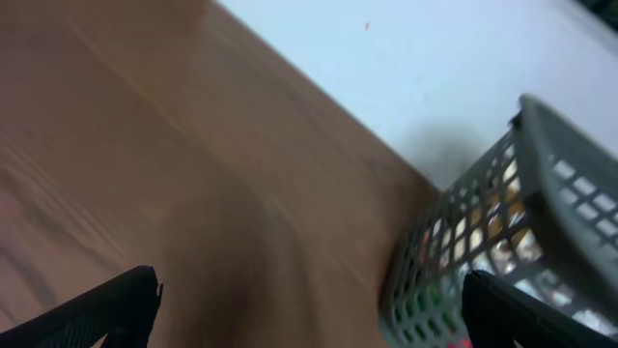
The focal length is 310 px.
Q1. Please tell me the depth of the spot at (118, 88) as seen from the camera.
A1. It's about 436 mm away.

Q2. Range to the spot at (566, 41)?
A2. About 488 mm.

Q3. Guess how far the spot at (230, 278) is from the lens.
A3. About 353 mm.

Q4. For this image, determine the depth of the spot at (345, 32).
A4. About 636 mm from the camera.

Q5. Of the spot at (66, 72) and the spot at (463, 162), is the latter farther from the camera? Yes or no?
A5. yes

